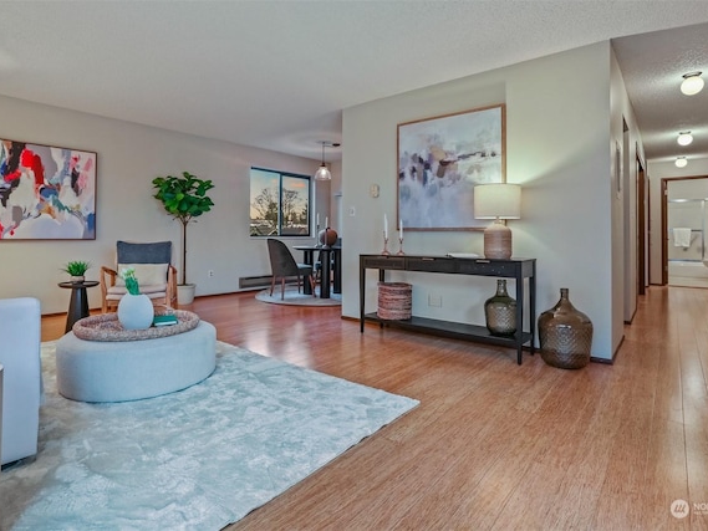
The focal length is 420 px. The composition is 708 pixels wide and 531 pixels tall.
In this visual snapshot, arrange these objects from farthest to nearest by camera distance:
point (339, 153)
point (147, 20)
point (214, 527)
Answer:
point (339, 153), point (147, 20), point (214, 527)

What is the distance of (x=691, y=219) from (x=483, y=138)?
24.9 feet

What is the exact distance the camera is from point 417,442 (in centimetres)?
190

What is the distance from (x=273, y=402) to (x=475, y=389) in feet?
4.00

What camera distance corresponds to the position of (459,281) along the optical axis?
3.88m

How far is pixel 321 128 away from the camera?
18.8 ft

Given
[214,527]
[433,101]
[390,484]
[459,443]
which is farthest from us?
[433,101]

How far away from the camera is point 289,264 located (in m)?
6.10

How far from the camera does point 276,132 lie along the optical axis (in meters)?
5.97

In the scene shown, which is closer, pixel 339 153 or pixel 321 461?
pixel 321 461

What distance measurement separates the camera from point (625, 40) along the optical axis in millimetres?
3051

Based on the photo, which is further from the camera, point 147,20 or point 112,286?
point 112,286

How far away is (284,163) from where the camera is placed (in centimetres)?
752

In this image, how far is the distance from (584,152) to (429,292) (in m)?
1.80

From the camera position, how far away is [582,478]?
1593 millimetres

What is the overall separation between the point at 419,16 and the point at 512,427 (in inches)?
102

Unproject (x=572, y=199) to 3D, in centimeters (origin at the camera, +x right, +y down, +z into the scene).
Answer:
(171, -51, 321)

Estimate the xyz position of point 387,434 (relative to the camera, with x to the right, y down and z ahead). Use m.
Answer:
(0.16, 0.80, 1.97)

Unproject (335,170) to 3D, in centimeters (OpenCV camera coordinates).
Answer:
(-36, -186, 825)

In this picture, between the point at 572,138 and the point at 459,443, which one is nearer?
the point at 459,443

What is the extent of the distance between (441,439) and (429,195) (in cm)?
262

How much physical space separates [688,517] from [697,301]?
19.8ft

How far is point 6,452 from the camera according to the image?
161 cm
